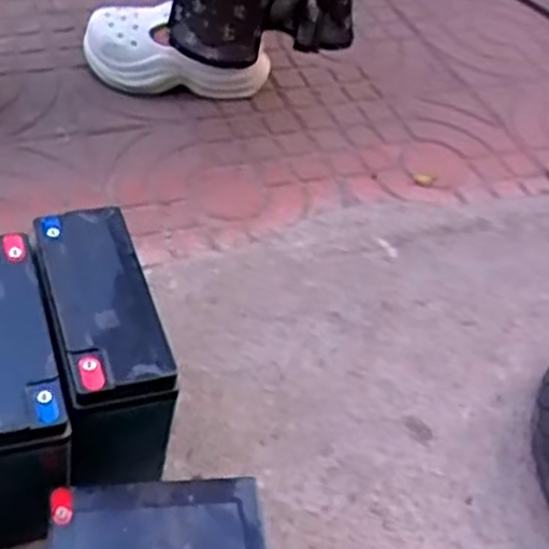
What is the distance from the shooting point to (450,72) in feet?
4.43

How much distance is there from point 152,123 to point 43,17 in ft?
0.97

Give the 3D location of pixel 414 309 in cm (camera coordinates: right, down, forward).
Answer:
(14.8, 3.8, 89.7)

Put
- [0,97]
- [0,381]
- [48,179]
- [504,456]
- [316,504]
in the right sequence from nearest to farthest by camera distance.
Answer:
1. [0,381]
2. [316,504]
3. [504,456]
4. [48,179]
5. [0,97]

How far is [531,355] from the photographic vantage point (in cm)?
88.5

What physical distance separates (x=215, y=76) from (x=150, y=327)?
2.116 feet

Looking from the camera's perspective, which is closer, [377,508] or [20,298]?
[20,298]

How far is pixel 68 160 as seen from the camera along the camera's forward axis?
39.27 inches

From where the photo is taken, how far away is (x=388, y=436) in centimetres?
76.6

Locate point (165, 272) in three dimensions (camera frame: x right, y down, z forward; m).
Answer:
(-0.119, -0.002, 0.881)

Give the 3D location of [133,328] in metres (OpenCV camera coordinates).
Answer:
(-0.099, 0.038, 0.564)

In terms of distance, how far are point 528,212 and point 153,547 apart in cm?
73.8

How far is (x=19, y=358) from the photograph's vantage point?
0.54 metres

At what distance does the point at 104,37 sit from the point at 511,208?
58.9cm

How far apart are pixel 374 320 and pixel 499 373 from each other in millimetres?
135

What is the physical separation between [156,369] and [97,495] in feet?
0.33

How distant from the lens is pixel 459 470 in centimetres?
75.5

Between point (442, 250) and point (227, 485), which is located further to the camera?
point (442, 250)

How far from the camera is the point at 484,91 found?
133.2 centimetres

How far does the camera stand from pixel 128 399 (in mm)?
547

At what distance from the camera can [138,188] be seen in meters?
0.98

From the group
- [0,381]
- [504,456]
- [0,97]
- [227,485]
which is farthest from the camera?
[0,97]

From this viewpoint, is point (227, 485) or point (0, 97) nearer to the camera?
point (227, 485)
